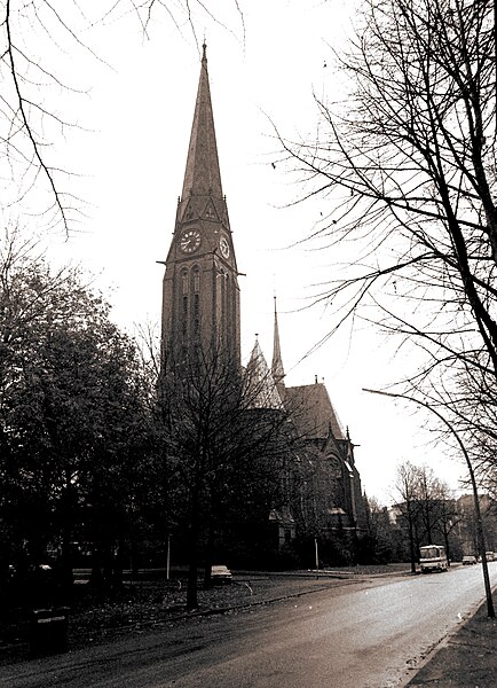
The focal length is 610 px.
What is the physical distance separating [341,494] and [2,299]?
2327 inches

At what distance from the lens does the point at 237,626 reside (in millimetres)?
15922

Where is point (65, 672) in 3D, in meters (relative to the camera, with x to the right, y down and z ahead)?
(-3.08, 5.54, 10.23)

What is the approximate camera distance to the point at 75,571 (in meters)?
39.5

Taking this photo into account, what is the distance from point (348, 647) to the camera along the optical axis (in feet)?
39.7

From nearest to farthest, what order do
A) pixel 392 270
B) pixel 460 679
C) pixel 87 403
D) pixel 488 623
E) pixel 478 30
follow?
pixel 478 30
pixel 392 270
pixel 460 679
pixel 488 623
pixel 87 403

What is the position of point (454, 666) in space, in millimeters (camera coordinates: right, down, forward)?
(3297, 5171, 9719)

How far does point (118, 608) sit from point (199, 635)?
7258mm

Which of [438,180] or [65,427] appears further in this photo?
[65,427]

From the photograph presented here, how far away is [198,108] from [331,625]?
61.9 m

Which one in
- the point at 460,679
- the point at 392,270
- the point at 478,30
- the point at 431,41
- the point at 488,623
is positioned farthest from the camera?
the point at 488,623

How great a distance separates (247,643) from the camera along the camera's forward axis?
12.8m

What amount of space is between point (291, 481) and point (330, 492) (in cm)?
2618

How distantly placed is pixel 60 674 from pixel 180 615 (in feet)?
27.8

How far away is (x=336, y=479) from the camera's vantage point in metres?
69.2

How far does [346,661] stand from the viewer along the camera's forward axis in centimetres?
1059

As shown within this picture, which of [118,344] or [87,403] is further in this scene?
[118,344]

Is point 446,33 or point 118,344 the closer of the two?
point 446,33

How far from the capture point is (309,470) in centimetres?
4809

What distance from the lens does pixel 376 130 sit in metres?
6.09

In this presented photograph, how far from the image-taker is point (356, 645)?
1238cm

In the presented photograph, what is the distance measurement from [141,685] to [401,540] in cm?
6753

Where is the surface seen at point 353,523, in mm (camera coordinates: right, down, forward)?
(11781, 20151, 68125)
